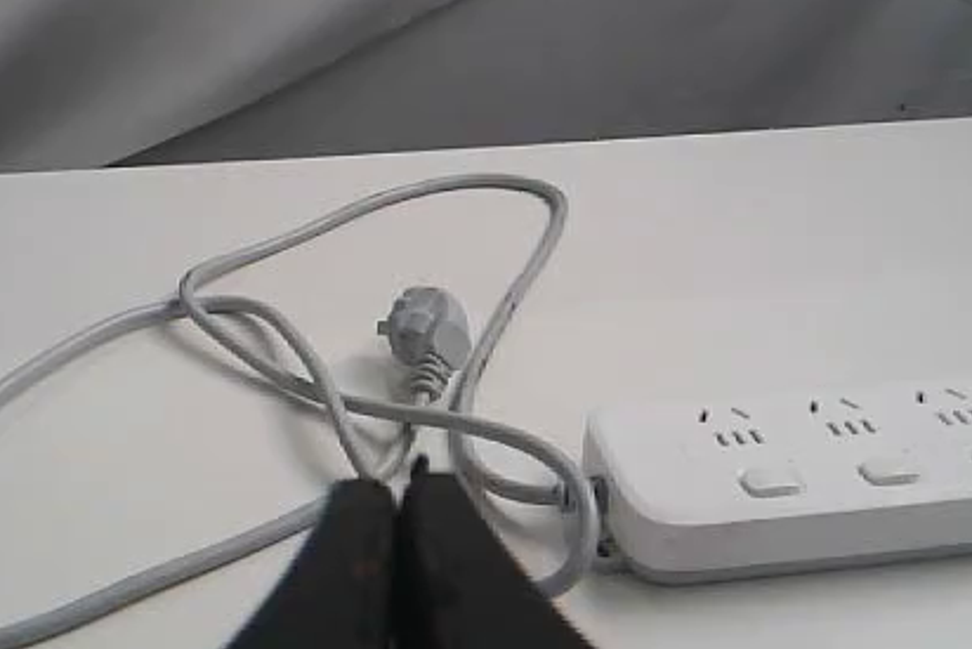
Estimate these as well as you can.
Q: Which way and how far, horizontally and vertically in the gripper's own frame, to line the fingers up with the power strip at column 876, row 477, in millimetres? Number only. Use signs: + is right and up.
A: 156, -115
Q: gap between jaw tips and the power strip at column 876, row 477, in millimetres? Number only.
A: 302
